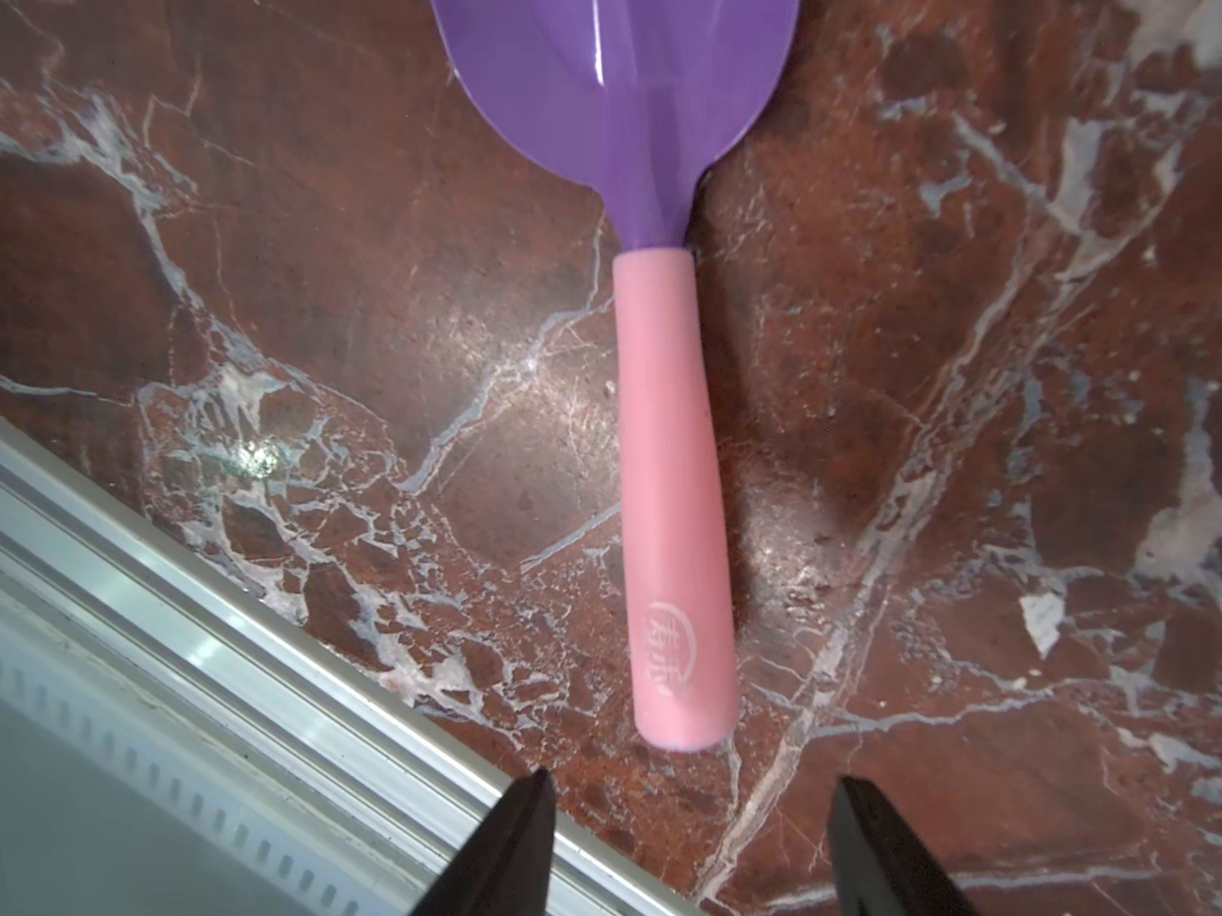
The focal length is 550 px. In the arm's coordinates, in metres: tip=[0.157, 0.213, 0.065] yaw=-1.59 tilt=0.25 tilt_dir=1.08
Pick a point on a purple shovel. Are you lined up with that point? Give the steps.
Purple shovel: at (621, 84)
Where the gripper would land: (721, 682)
Gap right in the image ≈ -0.026 m
Gap up in the image ≈ 0.113 m
Image right, in the arm's axes = (cos(yaw), sin(yaw)) = (cos(-1.59), sin(-1.59)) = (-0.019, -1.000)
Image up, in the arm's axes = (-sin(yaw), cos(yaw)) = (1.000, -0.019)
Move = gap right · image right + gap up · image up = -0.026 · (-0.019, -1.000) + 0.113 · (1.000, -0.019) = (0.113, 0.024) m
New position = tip + move = (0.157, 0.213) + (0.113, 0.024) = (0.270, 0.237) m
Length of the move = √(0.113² + 0.024²) = 0.116 m
Lined up (within 0.02 m)? 0.116 ≥ 0.02, so no
